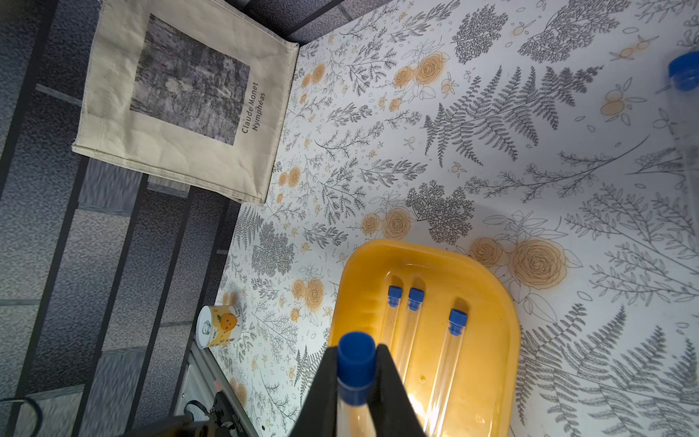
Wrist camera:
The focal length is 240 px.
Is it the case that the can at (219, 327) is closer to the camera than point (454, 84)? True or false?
False
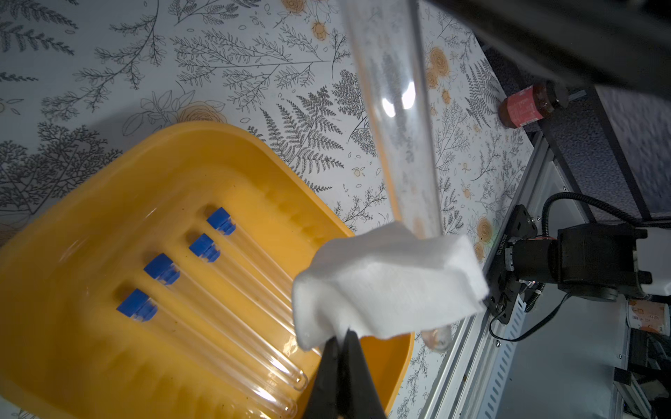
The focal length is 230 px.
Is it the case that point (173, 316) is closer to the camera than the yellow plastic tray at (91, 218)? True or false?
False
